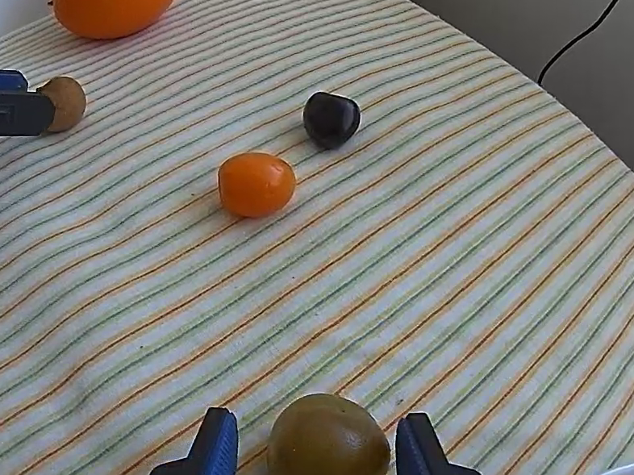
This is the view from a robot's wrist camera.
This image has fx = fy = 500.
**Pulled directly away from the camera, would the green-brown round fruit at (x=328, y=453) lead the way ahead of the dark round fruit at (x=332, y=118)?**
No.

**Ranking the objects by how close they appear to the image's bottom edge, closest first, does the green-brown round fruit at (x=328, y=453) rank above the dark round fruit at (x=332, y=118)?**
Yes.

